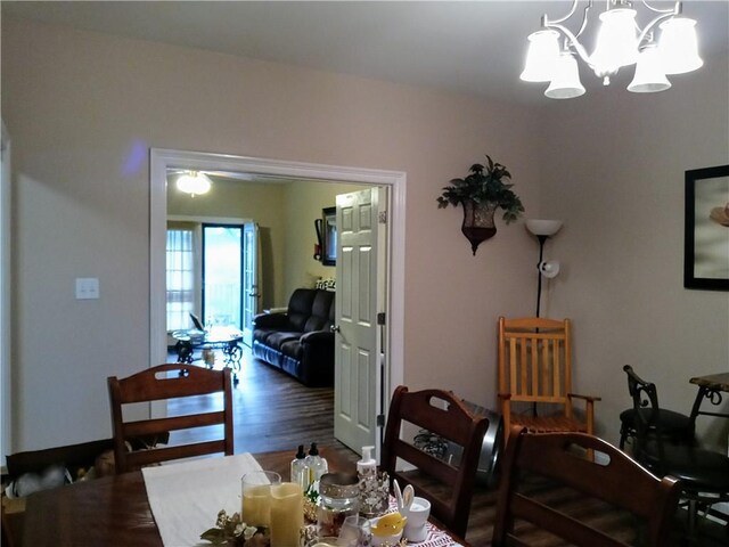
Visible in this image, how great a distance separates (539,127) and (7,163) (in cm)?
345

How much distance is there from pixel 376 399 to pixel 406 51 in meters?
2.22

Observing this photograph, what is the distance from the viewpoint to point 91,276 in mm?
2670

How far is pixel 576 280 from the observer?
3.74 metres

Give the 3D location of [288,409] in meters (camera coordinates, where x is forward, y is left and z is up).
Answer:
(5.04, 0.74, -1.33)

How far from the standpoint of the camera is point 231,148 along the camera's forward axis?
294 centimetres

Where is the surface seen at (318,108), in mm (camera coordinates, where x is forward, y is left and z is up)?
(3182, 284, 1013)

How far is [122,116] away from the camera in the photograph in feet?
8.87

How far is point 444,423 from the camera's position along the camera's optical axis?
162 cm

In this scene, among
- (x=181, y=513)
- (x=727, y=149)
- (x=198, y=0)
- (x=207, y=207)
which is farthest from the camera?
(x=207, y=207)

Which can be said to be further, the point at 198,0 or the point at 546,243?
the point at 546,243

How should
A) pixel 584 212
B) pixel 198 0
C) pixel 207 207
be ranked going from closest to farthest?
pixel 198 0, pixel 584 212, pixel 207 207

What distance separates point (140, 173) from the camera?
2748mm

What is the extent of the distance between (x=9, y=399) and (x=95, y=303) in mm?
581

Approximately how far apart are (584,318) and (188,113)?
2.93 metres

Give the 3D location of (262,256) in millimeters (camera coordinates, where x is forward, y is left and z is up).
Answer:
(8344, 1646, 267)

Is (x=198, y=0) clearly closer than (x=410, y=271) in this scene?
Yes

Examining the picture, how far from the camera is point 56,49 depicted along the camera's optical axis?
256 centimetres

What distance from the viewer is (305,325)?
264 inches

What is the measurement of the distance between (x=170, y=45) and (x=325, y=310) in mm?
4071

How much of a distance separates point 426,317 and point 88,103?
7.79 feet

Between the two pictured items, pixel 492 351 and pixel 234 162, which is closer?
pixel 234 162

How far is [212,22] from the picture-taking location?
2.54 m
